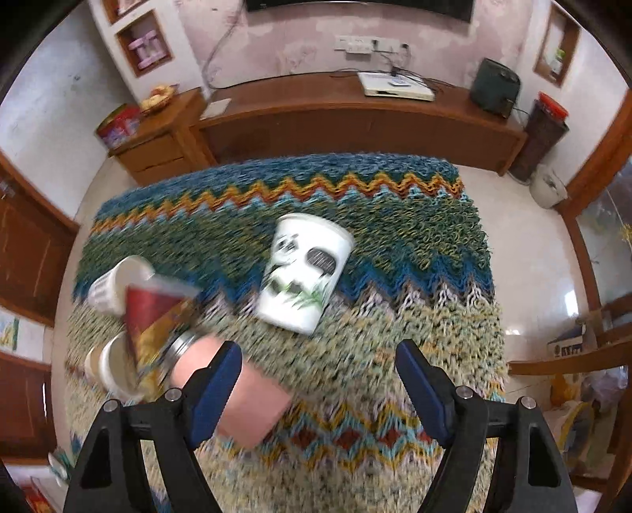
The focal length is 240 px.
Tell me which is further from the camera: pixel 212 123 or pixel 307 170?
pixel 212 123

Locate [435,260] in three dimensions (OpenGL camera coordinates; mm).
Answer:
(124, 20, -240)

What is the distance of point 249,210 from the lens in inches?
11.01

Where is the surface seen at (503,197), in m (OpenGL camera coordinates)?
(1.043, 0.463, -1.033)

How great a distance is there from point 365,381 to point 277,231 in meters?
0.15

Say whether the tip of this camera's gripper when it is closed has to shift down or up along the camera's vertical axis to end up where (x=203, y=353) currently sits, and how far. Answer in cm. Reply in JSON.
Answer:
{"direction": "down", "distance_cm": 2.2}

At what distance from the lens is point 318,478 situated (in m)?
0.17

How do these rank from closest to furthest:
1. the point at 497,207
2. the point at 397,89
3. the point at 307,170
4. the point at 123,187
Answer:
1. the point at 307,170
2. the point at 397,89
3. the point at 497,207
4. the point at 123,187

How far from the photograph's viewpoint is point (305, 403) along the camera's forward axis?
0.20 metres

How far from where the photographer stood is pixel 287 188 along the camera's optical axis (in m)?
0.29

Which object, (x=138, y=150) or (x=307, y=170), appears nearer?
(x=307, y=170)

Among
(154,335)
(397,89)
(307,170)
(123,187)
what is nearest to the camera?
(154,335)

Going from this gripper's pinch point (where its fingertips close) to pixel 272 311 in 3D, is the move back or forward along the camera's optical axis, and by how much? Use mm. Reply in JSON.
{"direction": "forward", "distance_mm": 53}

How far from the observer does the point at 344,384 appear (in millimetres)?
207

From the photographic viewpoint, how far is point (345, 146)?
3.523ft

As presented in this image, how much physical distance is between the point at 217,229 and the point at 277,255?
0.430 ft

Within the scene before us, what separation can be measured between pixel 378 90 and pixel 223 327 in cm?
108.9

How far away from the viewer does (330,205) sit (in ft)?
0.90

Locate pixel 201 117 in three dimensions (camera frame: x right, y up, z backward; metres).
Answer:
(-0.582, 0.797, -0.900)

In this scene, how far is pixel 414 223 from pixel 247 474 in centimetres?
32.4

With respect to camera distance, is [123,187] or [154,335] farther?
[123,187]

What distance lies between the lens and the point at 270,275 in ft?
0.62

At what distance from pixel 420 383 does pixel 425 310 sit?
15.0 cm

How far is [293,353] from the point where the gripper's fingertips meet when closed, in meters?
0.10

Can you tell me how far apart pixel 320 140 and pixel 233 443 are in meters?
1.19

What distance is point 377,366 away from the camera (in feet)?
0.69

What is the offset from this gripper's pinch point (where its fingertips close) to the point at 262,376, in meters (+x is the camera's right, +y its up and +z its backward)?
(-0.046, -0.041, -0.049)
